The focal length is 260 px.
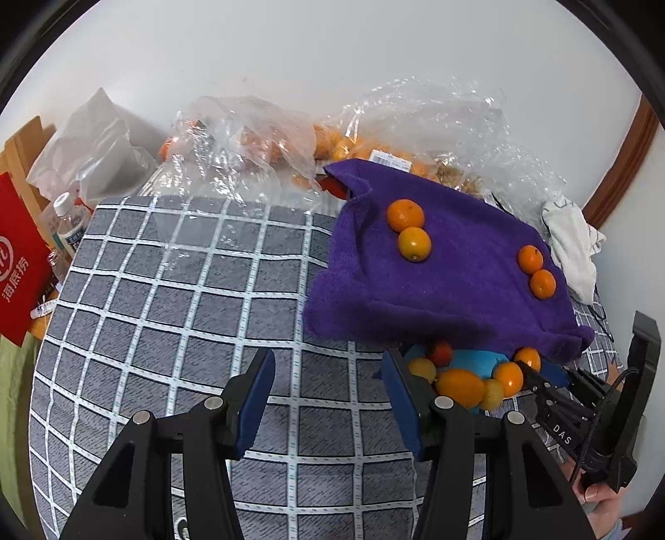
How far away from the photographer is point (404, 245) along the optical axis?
0.760 ft

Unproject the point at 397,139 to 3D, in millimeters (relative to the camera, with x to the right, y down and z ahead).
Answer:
(103, -224, 327)

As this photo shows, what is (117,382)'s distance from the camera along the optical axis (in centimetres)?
12.9

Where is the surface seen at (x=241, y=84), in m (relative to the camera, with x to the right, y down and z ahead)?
(-0.141, -0.331, 0.297)

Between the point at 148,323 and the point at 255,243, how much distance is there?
11.8 centimetres

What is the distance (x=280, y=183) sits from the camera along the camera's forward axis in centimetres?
25.8

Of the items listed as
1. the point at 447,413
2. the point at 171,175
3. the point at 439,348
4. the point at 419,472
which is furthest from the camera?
the point at 171,175

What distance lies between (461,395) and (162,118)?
593 mm

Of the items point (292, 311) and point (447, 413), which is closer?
point (447, 413)

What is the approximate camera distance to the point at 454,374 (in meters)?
0.170

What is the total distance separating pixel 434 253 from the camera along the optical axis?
26.1 cm

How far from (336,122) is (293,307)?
0.283m

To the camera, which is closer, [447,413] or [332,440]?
[447,413]

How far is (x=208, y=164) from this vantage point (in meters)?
0.223

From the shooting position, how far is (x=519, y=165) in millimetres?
321

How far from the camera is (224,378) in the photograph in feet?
0.512

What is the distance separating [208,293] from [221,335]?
38mm
